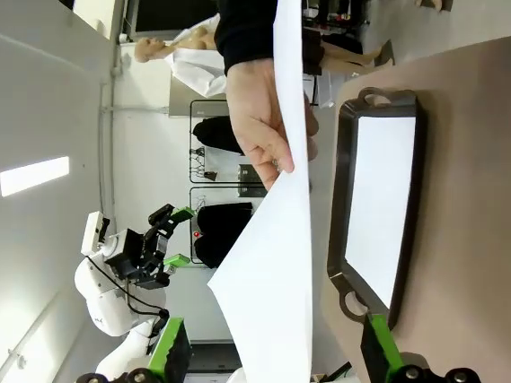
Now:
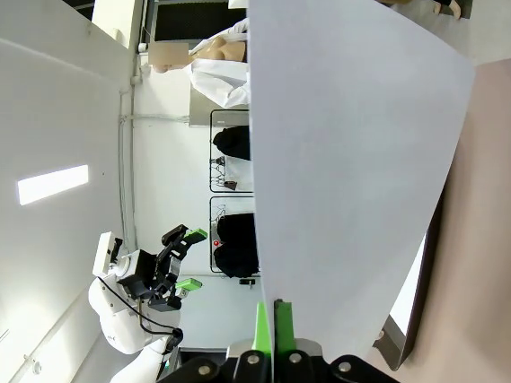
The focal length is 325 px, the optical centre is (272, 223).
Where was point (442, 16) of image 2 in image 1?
[423, 8]
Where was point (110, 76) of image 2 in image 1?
[91, 67]
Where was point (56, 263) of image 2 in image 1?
[37, 255]
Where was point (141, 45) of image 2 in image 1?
[122, 36]
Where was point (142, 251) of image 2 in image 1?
[129, 230]
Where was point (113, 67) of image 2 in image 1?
[94, 58]
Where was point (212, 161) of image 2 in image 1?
[192, 151]
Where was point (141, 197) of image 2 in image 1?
[121, 189]
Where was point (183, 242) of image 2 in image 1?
[170, 221]
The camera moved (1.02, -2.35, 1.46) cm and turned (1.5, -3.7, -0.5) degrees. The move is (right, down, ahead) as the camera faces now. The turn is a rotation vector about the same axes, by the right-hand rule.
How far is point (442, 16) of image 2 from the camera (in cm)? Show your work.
Same point in image 1: (423, 8)
Lens distortion: too large to triangulate
Depth by eye ≈ 148.0 cm
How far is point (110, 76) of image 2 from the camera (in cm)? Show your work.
Same point in image 1: (91, 67)
Lens distortion: too large to triangulate
Depth by eye ≈ 313.5 cm
